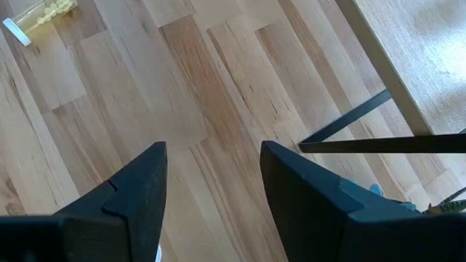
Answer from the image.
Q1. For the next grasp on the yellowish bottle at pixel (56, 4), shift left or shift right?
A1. left

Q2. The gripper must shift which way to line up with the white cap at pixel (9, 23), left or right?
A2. left

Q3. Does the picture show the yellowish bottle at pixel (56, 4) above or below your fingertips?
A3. above

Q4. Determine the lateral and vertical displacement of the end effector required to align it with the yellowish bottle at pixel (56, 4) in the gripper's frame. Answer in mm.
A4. left: 137 millimeters / up: 44 millimeters

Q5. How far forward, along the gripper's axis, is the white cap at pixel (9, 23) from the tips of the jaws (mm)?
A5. ~163 millimeters

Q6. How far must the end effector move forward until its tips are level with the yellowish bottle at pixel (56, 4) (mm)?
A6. ~197 millimeters

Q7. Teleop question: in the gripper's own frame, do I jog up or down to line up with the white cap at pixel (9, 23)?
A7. up

